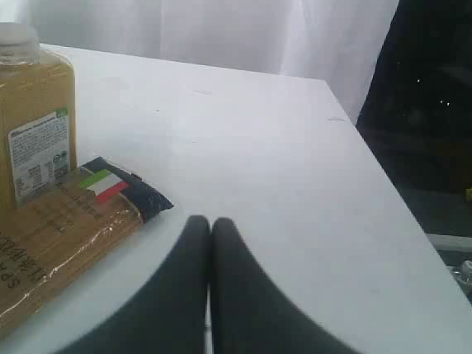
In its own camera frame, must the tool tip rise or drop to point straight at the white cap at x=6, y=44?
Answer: up
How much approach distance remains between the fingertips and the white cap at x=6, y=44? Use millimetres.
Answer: 203
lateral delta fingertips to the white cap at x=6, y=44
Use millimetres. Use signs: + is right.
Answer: -146
